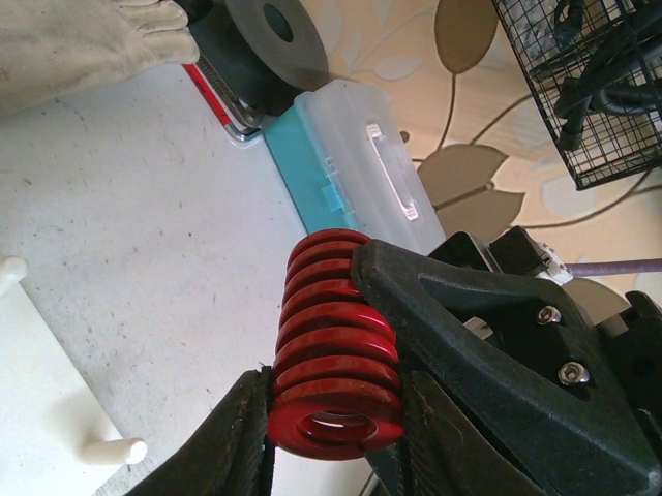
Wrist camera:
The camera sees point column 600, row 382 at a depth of 10.1 cm.
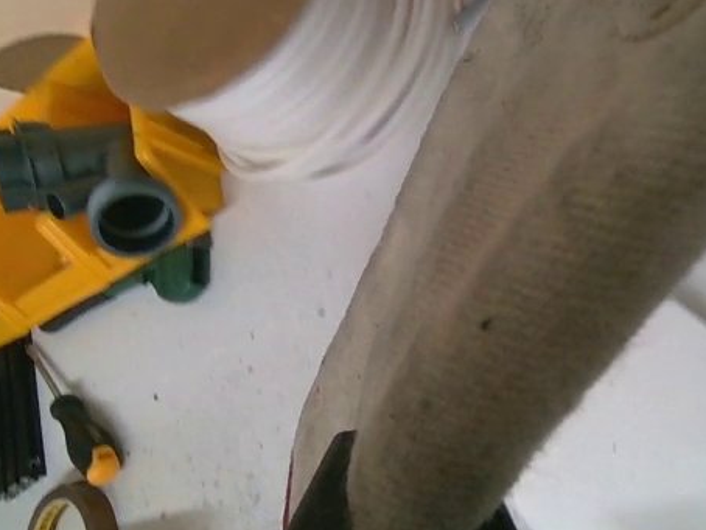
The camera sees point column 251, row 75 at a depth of 30.4 cm.
